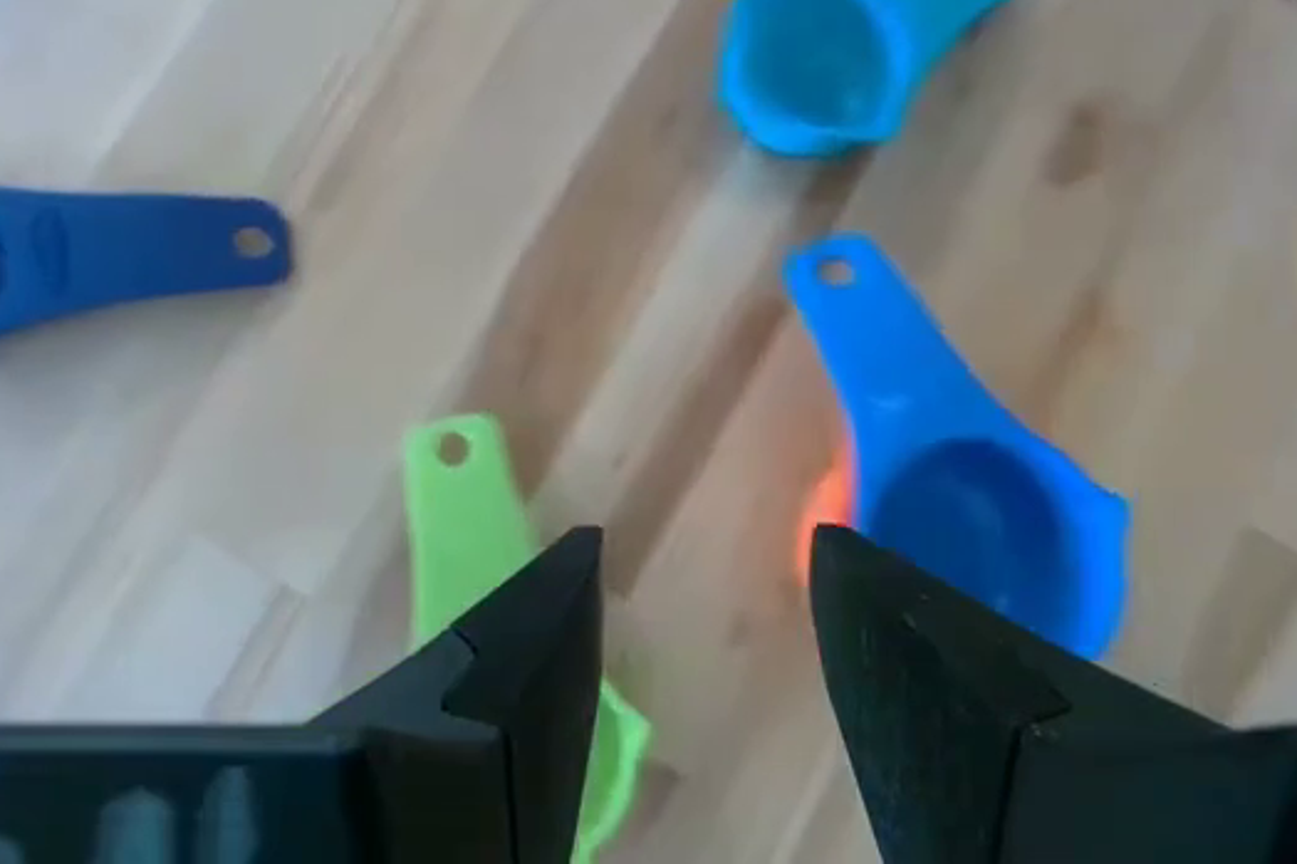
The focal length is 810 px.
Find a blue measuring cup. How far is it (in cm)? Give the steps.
Pixel: (976, 501)
Endpoints: (804, 324), (1110, 638)
Size in pixels = sqrt((1110 - 804)^2 + (638 - 324)^2) = 438 px
True size ≈ 12.0 cm
Depth = focal length * true size / size in pixels = 810 * 12.0 / 438 = 22.2 cm
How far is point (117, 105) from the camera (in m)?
0.264
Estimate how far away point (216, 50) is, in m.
0.268
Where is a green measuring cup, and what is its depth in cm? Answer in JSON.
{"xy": [471, 531], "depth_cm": 23.5}
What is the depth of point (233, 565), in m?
0.255
